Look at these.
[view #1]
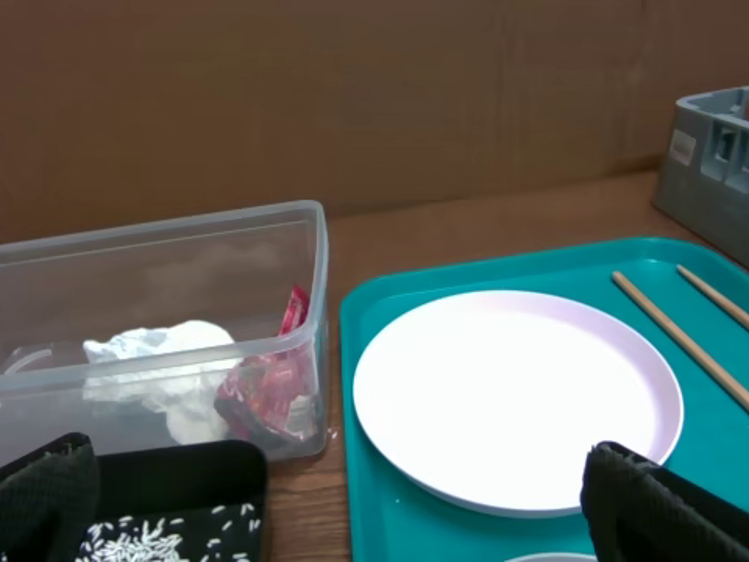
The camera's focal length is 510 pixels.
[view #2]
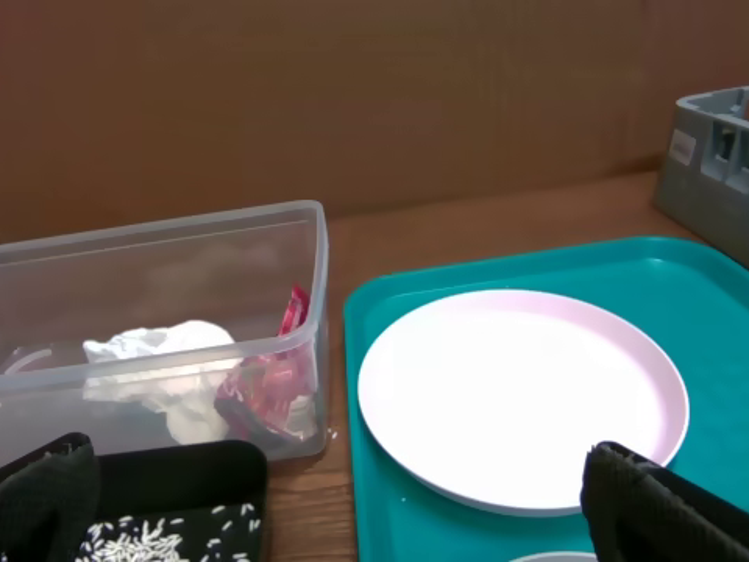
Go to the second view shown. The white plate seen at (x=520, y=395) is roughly 18.0 cm across.
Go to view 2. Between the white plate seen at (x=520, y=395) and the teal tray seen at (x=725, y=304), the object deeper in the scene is the teal tray.
